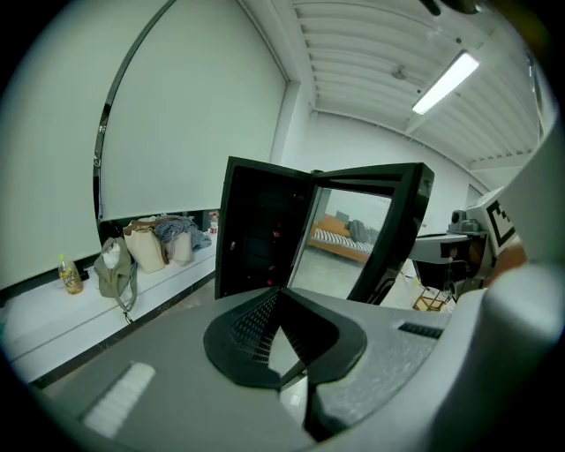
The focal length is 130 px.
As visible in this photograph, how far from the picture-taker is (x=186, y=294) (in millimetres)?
864

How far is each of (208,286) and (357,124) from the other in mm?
3526

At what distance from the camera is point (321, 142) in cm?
242.6

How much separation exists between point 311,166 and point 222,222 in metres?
2.496

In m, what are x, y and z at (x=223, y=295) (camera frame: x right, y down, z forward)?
(-0.358, 0.458, 0.735)

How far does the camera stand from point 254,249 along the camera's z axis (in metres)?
0.827

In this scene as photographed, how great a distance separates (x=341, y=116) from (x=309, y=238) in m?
3.028

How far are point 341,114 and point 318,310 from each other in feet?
10.508

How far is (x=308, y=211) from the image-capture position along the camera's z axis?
18.70 inches

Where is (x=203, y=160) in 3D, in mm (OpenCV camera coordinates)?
(-620, -497, 922)

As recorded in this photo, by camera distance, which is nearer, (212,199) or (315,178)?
(315,178)

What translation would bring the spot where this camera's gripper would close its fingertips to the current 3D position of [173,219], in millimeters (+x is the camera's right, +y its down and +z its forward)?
(-646, -70, 555)

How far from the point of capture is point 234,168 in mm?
501

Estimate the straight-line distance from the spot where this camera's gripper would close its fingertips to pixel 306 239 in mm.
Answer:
412

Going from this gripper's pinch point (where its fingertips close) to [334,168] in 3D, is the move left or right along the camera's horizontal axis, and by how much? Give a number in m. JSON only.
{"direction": "right", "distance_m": 1.053}

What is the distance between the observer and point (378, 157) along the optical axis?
2125 millimetres

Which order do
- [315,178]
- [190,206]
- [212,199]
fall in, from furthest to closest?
[212,199]
[190,206]
[315,178]

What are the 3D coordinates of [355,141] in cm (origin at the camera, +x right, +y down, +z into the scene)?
(147.5, -160.5, 221.1)

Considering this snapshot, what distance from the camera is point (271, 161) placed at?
1773mm

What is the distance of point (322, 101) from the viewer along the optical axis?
2095 millimetres

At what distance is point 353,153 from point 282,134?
1539mm

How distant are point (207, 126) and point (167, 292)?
48.98 inches

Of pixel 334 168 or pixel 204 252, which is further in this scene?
pixel 334 168

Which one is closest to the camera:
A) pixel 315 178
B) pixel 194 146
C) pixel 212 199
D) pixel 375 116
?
pixel 315 178

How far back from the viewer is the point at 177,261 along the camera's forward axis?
0.710 m

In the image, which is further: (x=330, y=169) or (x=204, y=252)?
(x=330, y=169)

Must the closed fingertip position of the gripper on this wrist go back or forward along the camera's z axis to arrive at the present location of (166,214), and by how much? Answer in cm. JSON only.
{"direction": "forward", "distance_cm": 67.6}
